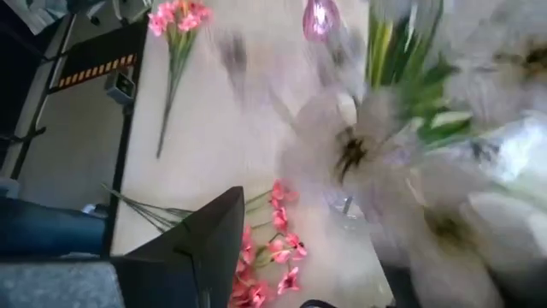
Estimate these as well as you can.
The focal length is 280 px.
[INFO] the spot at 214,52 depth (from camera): 54.1 cm
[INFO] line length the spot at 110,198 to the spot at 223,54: 32.5 cm
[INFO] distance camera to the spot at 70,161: 176.6 cm
